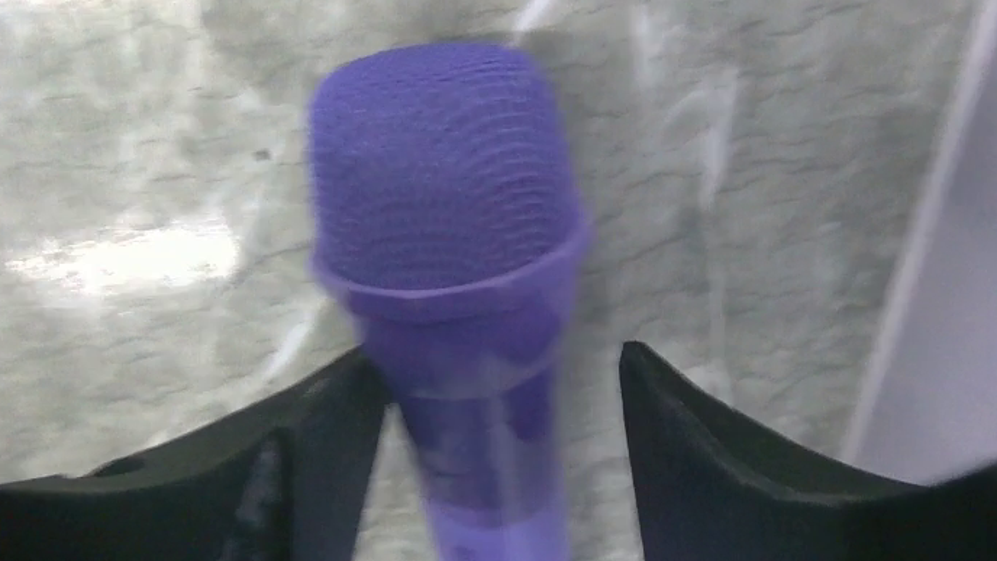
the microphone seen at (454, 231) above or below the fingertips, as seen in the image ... above
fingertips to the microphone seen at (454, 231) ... 4 cm
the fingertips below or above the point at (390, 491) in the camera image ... above
